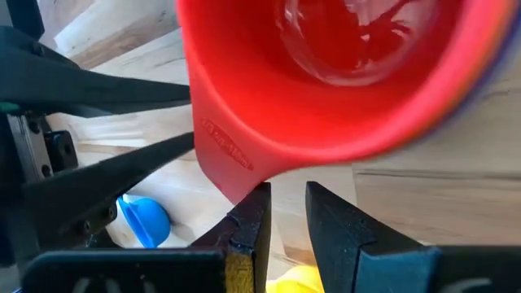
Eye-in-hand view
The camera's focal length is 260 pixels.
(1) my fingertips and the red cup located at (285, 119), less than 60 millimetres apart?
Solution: Yes.
